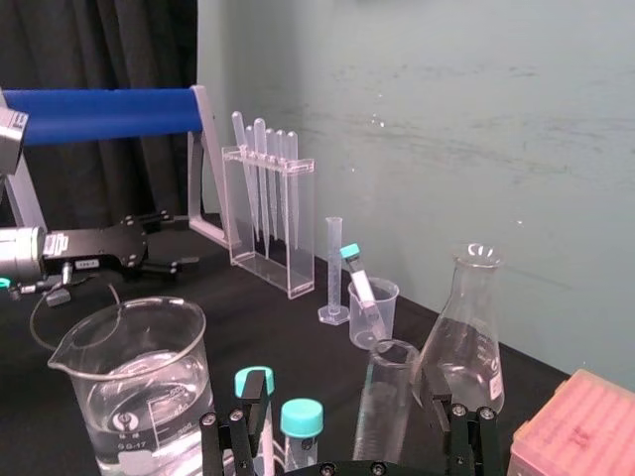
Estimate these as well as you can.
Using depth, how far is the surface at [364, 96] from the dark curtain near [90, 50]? 659 millimetres
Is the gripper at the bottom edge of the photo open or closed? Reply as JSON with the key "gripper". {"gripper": "open"}
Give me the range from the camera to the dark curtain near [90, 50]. 917 millimetres
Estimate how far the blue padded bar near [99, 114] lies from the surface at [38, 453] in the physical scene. 437 millimetres
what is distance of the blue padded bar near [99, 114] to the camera 554 millimetres
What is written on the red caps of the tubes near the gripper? The caps on those tubes are teal, not red, and no writing can be made out on them.
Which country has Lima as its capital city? Peru
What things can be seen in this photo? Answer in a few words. Beaker, flask, cylinders, capped tubes, plastic cup, pipette rack, pink box, robot arm
